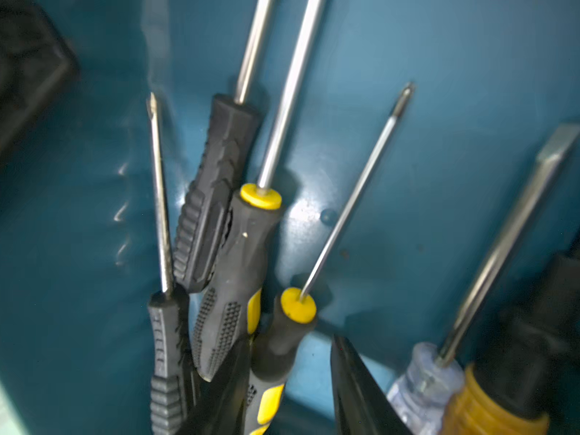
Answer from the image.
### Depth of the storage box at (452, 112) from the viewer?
6.8 centimeters

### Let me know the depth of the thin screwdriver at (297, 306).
9.3 centimeters

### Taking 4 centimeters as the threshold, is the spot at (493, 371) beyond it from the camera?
yes

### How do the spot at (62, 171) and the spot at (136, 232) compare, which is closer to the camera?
the spot at (62, 171)

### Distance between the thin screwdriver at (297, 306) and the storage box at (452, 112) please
7.7 centimeters

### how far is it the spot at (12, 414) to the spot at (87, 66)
9.8 centimeters

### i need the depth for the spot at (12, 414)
7.2 centimeters

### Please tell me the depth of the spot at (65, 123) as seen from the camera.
6.8 centimeters

